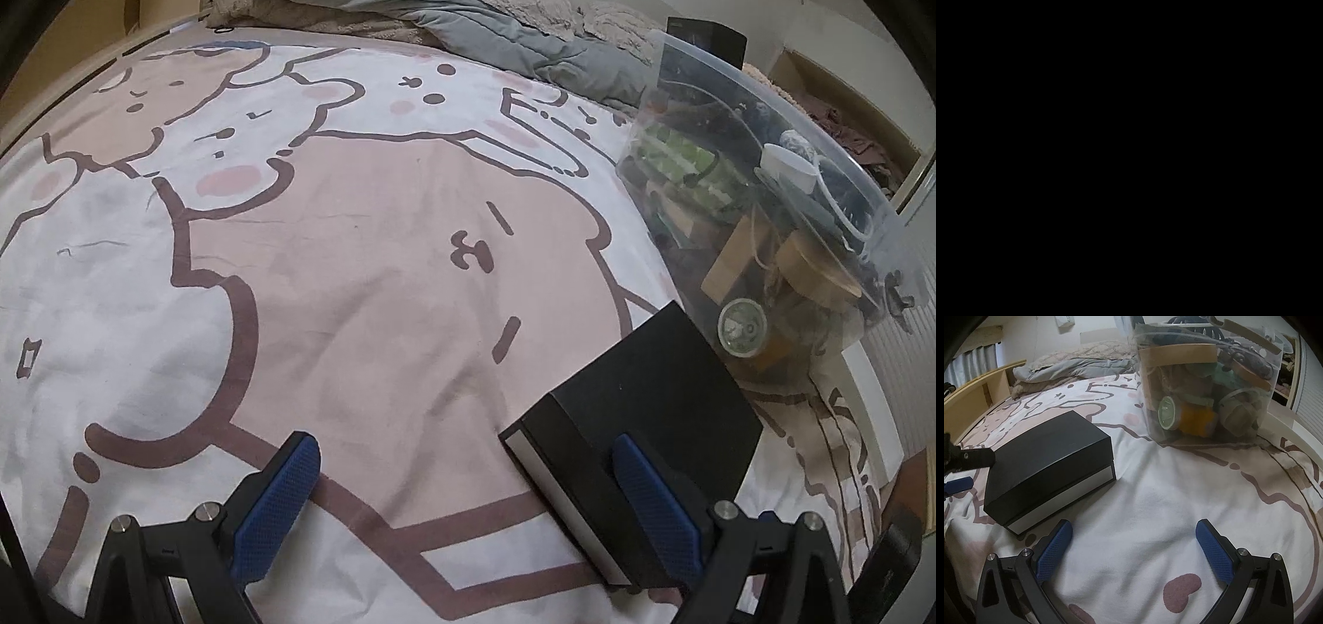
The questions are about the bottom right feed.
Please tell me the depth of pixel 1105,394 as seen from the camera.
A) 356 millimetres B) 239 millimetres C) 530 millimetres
A) 356 millimetres
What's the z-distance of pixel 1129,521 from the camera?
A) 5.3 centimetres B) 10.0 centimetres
B) 10.0 centimetres
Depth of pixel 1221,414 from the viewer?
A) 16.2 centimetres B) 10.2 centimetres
A) 16.2 centimetres
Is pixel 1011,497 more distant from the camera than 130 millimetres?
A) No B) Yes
A) No
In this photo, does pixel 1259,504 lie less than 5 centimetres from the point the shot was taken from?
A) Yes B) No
B) No
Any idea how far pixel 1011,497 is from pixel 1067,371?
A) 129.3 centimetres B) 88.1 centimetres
B) 88.1 centimetres
